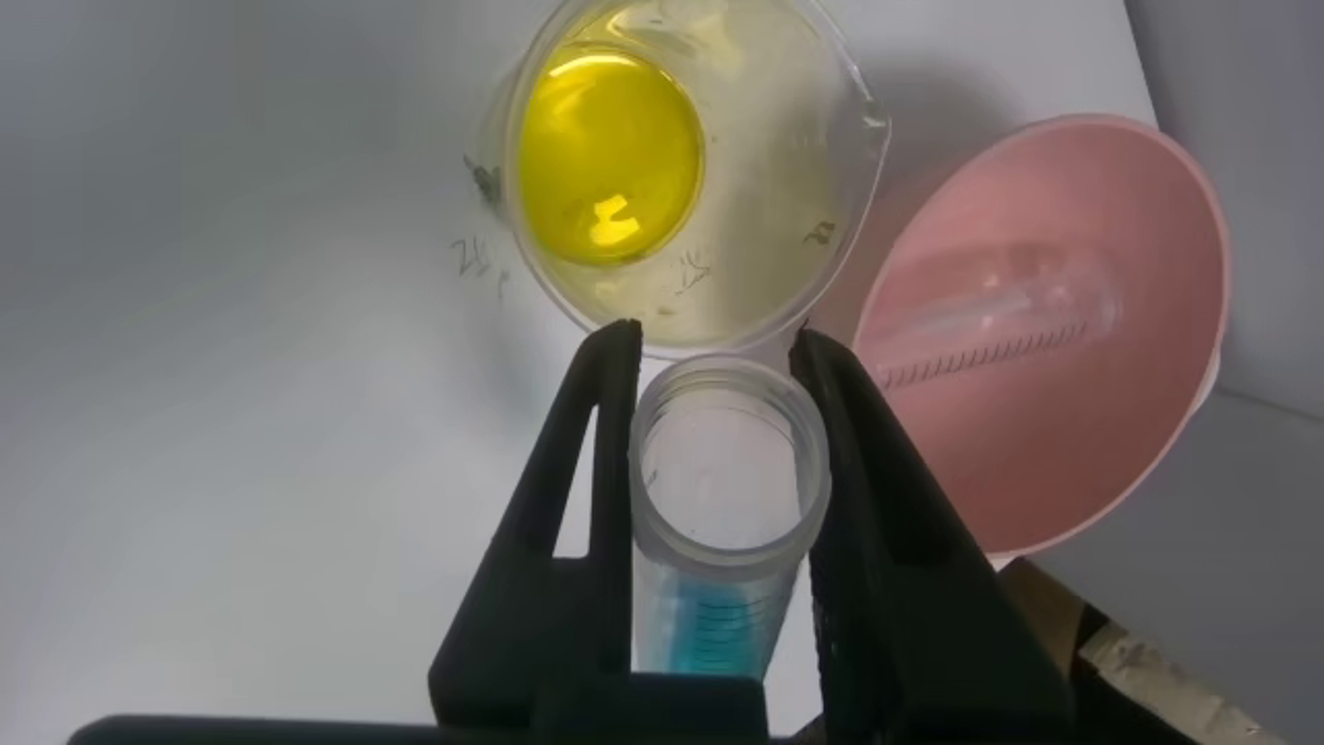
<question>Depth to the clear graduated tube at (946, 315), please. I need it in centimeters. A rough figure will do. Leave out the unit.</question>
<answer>26</answer>
